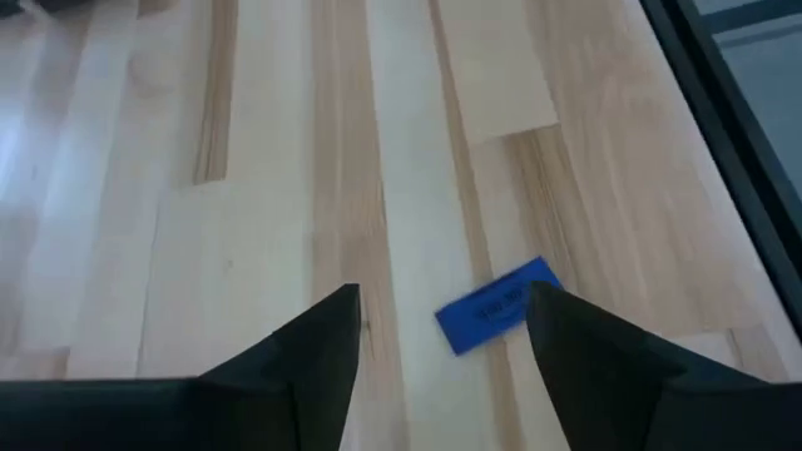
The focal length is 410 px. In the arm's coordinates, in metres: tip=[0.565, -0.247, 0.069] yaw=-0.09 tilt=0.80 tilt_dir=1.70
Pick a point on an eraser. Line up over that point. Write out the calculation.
Eraser: pixel (498, 307)
Going straight down, the gripper lands at: (463, 336)
Offset right in the image ~ 0.015 m
Offset up in the image ~ 0.011 m
Image right, in the arm's axes = (cos(yaw), sin(yaw)) = (cos(-0.09), sin(-0.09)) = (0.996, -0.090)
Image up, in the arm's axes = (-sin(yaw), cos(yaw)) = (0.090, 0.996)
Move = offset right * image right + offset up * image up = 0.015 * (0.996, -0.090) + 0.011 * (0.090, 0.996) = (0.016, 0.010) m
New position = tip + move = (0.565, -0.247) + (0.016, 0.010) = (0.581, -0.237) m
Distance to move = sqrt(0.016**2 + 0.010**2) = 0.019 m
Already lined up (within 0.02 m)? 0.019 < 0.02, so yes
